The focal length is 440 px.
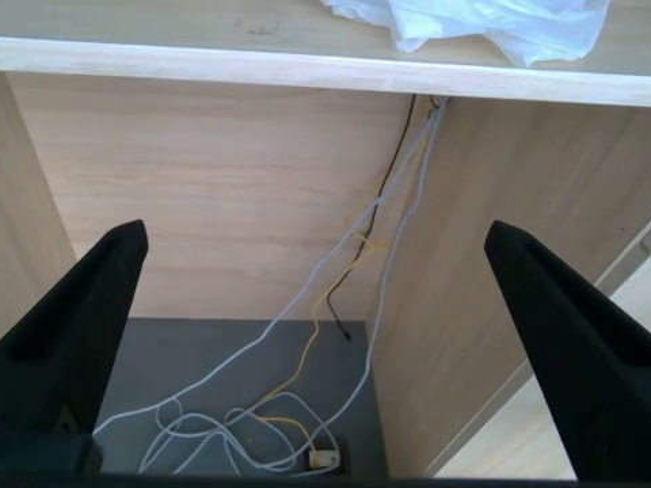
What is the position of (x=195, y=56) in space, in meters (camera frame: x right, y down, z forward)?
(-0.073, -0.105, 0.249)

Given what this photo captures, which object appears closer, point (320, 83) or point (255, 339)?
point (320, 83)

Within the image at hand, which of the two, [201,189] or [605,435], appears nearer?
[605,435]

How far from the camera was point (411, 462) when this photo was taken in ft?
2.86

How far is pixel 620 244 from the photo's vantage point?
0.42 metres

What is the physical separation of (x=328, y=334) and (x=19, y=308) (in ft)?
2.28

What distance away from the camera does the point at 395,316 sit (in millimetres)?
967

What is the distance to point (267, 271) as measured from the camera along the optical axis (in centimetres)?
103.2

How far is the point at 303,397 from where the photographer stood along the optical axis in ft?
3.43

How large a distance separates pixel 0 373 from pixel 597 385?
10.9 centimetres

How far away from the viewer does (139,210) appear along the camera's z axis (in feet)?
2.85

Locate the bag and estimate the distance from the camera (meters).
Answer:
[478,25], 0.241 meters

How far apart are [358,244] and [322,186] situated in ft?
0.59

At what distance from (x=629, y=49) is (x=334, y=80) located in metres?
0.19

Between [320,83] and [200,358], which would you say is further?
[200,358]

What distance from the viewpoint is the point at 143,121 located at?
735 mm

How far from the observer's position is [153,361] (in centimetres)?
103.6

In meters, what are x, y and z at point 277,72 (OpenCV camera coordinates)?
(-0.028, -0.098, 0.260)
